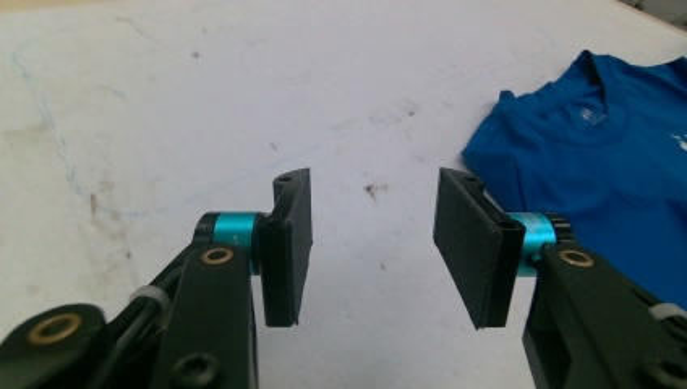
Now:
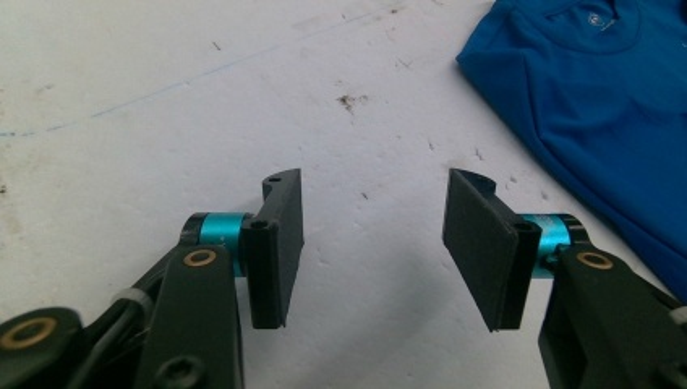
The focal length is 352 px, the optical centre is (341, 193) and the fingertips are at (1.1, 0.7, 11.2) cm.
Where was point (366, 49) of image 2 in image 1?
[388, 146]
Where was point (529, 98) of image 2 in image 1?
[518, 189]
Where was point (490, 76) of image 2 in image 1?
[487, 170]
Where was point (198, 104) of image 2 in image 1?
[259, 192]
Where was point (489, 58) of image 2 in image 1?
[486, 156]
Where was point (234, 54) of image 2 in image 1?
[286, 152]
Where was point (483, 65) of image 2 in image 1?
[481, 161]
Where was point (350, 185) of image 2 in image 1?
[372, 258]
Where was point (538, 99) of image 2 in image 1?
[526, 190]
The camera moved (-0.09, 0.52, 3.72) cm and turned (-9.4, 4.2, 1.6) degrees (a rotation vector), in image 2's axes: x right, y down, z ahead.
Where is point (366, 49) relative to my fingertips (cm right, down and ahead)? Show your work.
Same point in image 1: (388, 146)
Lens distortion: small
Without the rotation = (388, 146) rotated by (9.4, -4.2, -1.6) degrees = (361, 85)
Parallax in y = 85 - 49 = 36 px
Pixels from centre = 85 - 193 = -108 px
Depth = (focal length * move down - pixels from centre * move ahead) / parallax = (352 * 0.52 - (-108) * 3.72) / 36 = (183.04 - (-401.76)) / 36 = 584.8 / 36 = 16.2 cm
Right of the camera = (x - centre x) * depth / focal length = (366 - 341) * 16.2 / 352 = 1.2 cm
Down from the camera = (y - centre y) * depth / focal length = (49 - 193) * 16.2 / 352 = -6.6 cm
From the fingertips = (right, down, depth) - fingertips = (1.2, -6.6, 16.2) - (1.1, 0.7, 11.2) = (0.1, -7.3, 5.0) cm
Between the fingers? no
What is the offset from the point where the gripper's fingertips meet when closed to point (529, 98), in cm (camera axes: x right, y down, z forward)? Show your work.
Same point in image 1: (518, 189)
Lens distortion: small
Without the rotation = (518, 189) rotated by (9.4, -4.2, -1.6) degrees = (488, 127)
Parallax in x = 488 - 529 = -41 px
Pixels from centre = 488 - 341 = 147 px
Depth = (focal length * move right - pixels from centre * move ahead) / parallax = (352 * (-0.09) - 147 * 3.72) / (-41) = (-31.68 - 546.84) / (-41) = -578.52 / (-41) = 14.1 cm
Right of the camera = (x - centre x) * depth / focal length = (529 - 341) * 14.1 / 352 = 7.5 cm
Down from the camera = (y - centre y) * depth / focal length = (98 - 193) * 14.1 / 352 = -3.8 cm
From the fingertips = (right, down, depth) - fingertips = (7.5, -3.8, 14.1) - (1.1, 0.7, 11.2) = (6.4, -4.5, 2.9) cm
Between the fingers? no
